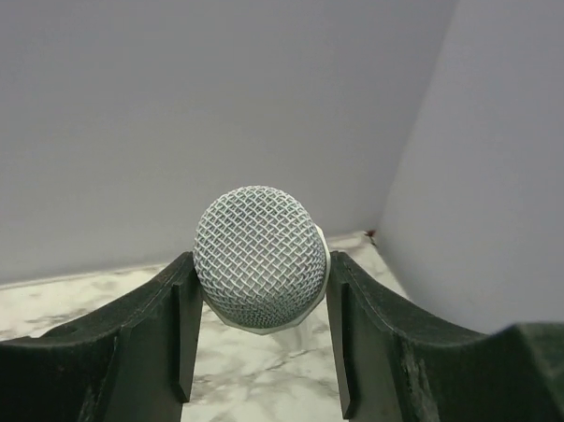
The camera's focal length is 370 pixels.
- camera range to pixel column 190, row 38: 454 mm
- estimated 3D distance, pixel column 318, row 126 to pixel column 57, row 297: 504 mm
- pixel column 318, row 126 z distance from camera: 594 mm
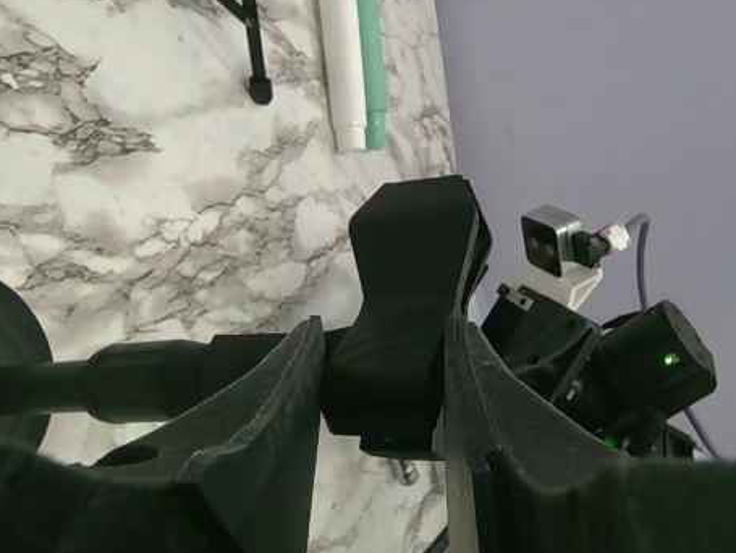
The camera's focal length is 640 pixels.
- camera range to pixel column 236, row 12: 417 mm
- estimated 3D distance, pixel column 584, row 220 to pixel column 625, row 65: 210 mm
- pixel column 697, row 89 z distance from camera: 760 mm
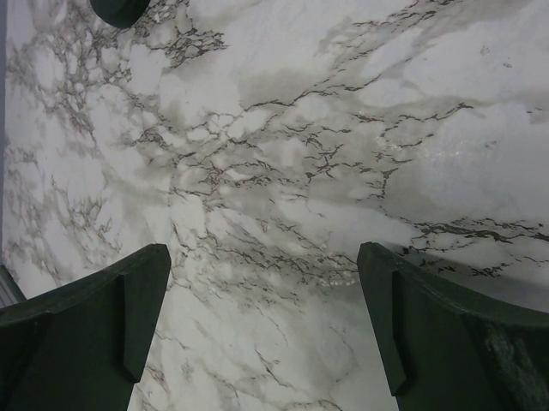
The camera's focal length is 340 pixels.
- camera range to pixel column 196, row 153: 238 mm
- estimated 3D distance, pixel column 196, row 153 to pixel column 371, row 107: 131 mm
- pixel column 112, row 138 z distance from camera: 319 mm
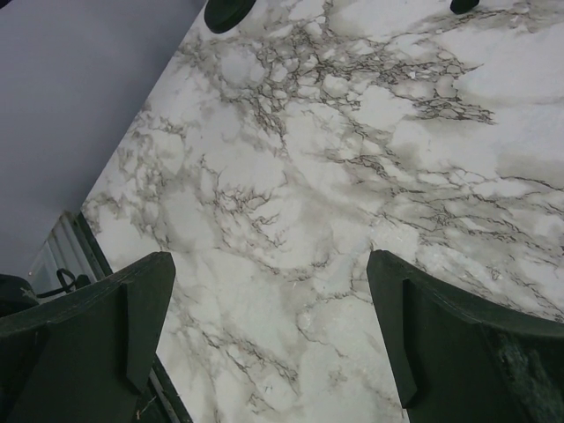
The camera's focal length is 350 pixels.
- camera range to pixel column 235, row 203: 404 mm
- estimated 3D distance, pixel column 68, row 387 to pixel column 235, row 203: 332 mm
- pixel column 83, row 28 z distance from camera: 555 mm
